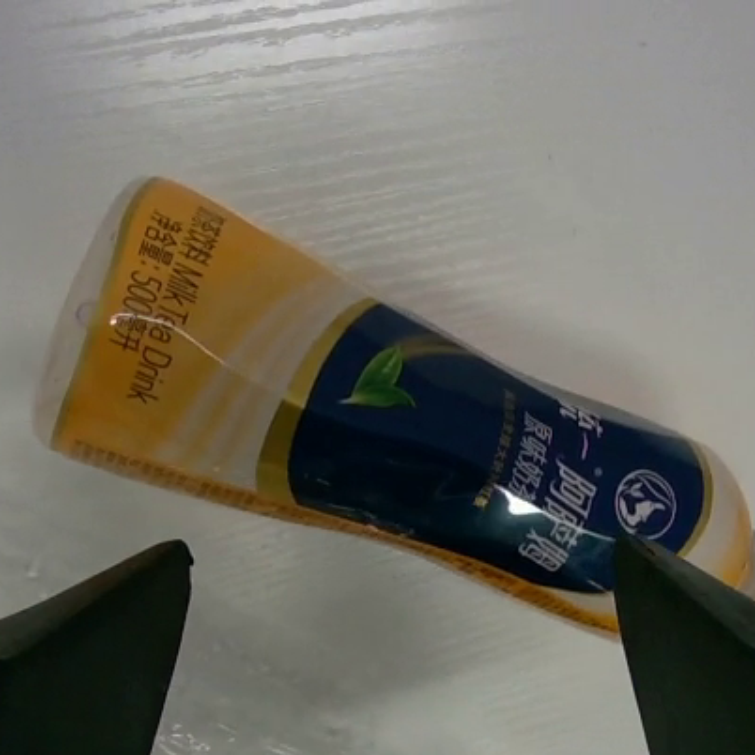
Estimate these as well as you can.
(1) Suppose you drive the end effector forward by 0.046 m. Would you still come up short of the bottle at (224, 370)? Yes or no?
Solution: no
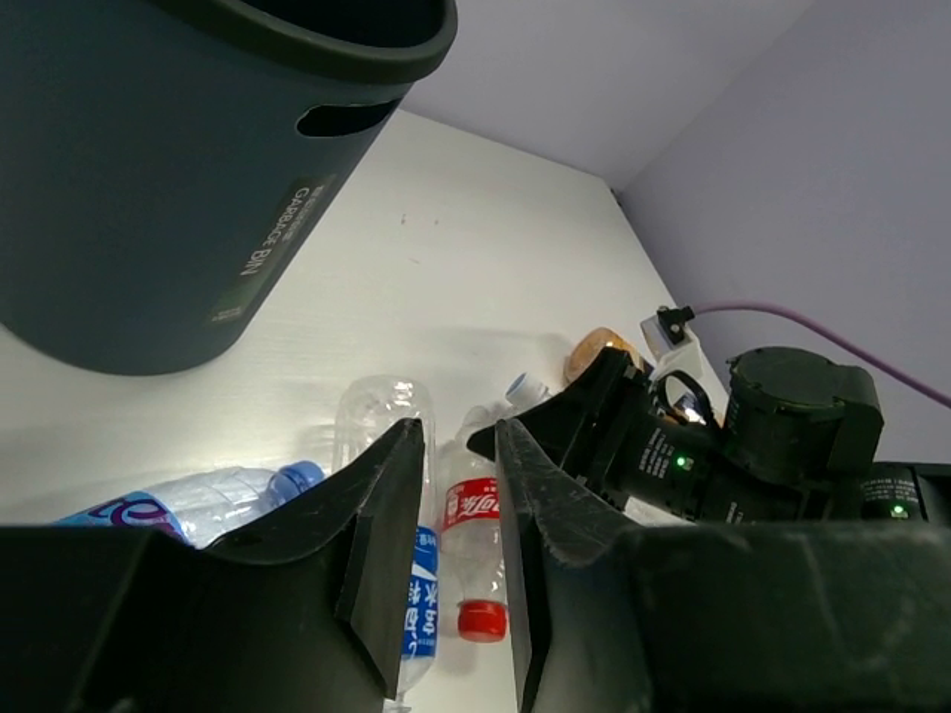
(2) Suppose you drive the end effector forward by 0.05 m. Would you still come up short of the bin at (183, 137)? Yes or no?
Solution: yes
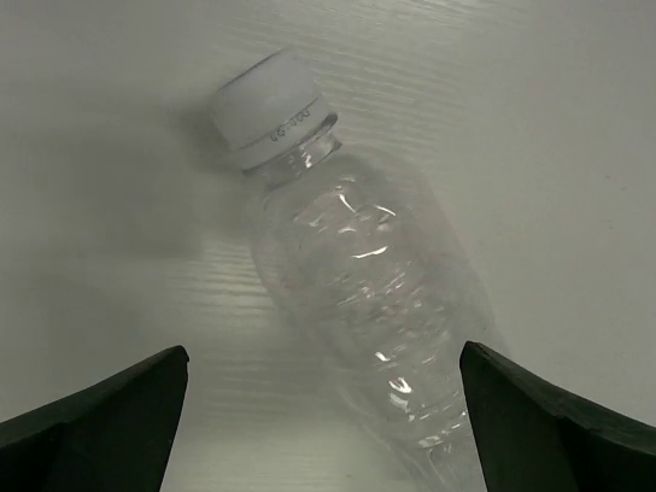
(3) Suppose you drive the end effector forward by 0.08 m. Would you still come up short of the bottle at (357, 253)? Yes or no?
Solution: no
